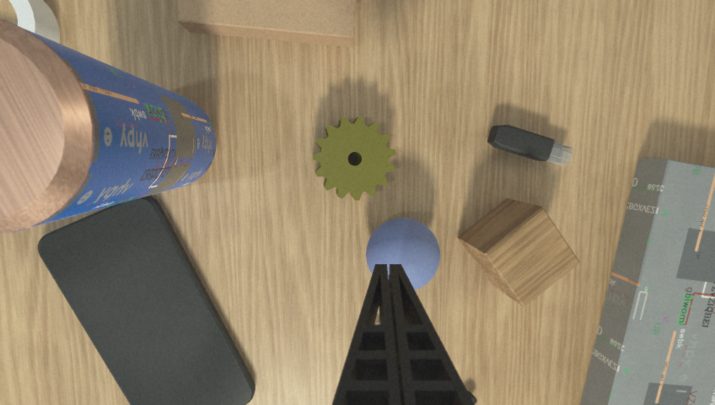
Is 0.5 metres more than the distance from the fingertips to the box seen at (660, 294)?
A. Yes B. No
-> A
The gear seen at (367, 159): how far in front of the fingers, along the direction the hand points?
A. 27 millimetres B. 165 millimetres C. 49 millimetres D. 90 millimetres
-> D
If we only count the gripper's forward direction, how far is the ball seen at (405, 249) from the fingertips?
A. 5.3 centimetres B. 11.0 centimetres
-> A
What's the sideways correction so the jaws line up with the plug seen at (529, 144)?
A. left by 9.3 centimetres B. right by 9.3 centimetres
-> B
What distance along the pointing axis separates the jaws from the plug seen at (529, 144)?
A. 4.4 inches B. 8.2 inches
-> A
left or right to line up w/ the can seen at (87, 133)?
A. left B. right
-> A
